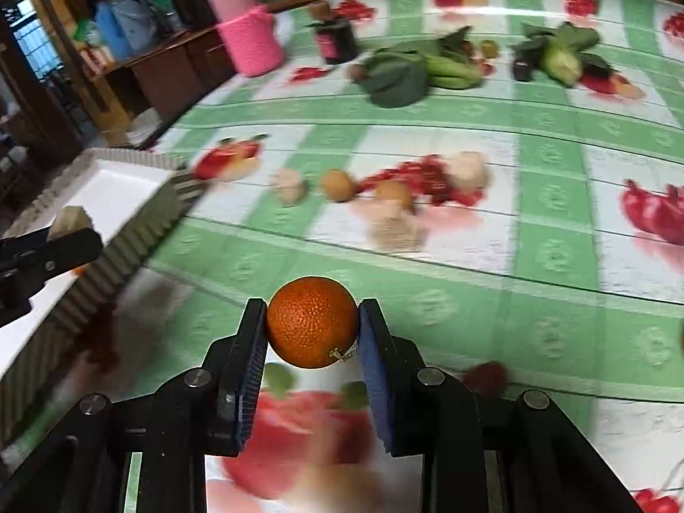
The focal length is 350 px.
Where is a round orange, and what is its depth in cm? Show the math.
Position in the image: (310, 321)
Endpoints: (266, 322), (358, 322)
Size in pixels = 358 - 266 = 92 px
Physical size ≈ 3.0 cm
Depth = focal length * physical size / size in pixels = 350 * 3.0 / 92 = 11.4 cm
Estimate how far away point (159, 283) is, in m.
0.26
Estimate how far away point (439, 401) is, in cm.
6.8
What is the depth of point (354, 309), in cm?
11.5
